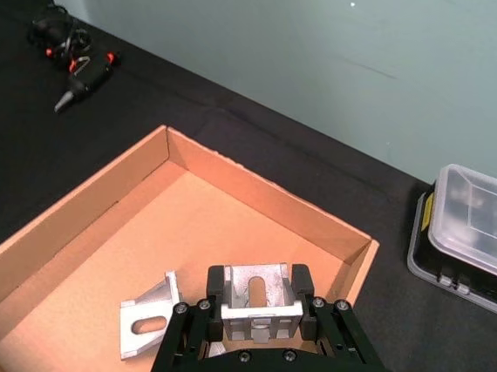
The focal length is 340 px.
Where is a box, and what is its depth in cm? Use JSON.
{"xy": [460, 249], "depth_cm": 23.6}
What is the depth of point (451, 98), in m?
0.531
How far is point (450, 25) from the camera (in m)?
0.476
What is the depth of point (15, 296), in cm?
23.1
